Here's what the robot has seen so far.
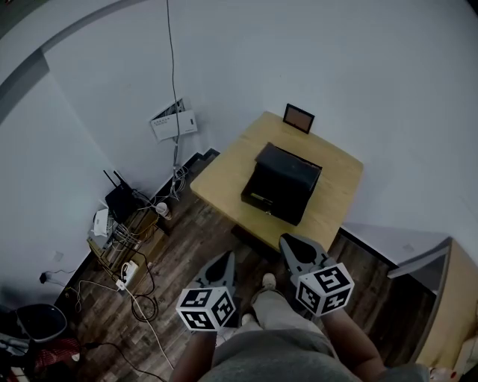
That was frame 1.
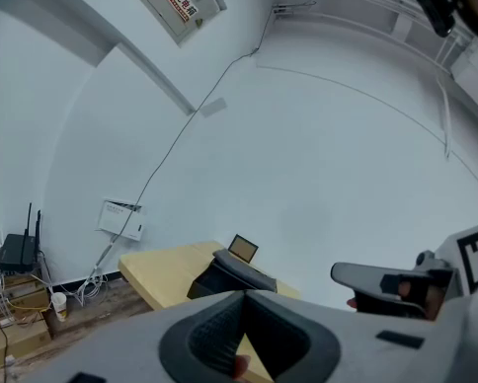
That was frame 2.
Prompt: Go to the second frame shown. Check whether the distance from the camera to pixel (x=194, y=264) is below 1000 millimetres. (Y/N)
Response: Y.

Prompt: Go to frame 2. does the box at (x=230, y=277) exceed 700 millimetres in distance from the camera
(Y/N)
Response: N.

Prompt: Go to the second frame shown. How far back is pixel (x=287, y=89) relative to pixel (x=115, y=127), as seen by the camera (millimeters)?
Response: Around 325 millimetres.

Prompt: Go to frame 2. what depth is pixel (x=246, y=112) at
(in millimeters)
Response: Around 1014 millimetres.

